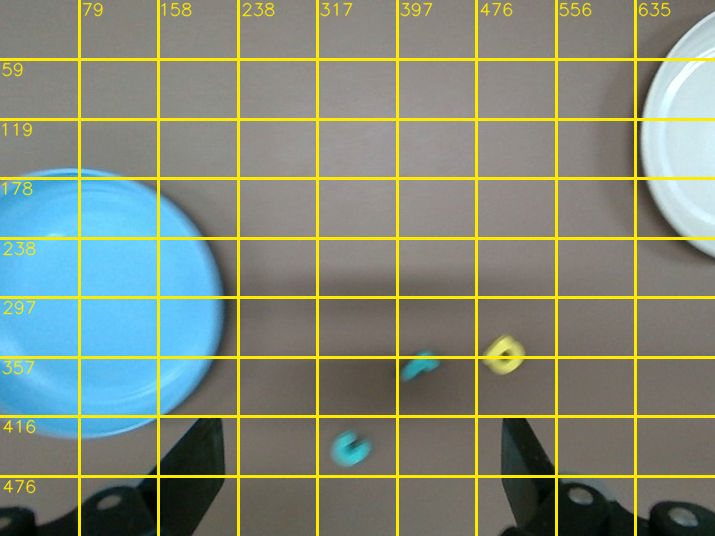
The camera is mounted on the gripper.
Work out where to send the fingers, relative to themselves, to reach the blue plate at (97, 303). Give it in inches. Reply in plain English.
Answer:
The move is 8.5 in left, 0.1 in up and 7.7 in forward.
